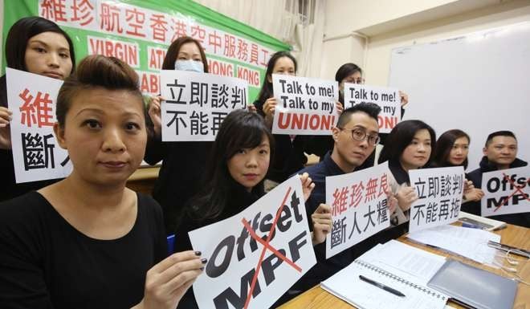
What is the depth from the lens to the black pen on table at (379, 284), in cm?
93.5
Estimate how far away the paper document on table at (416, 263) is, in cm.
115.9
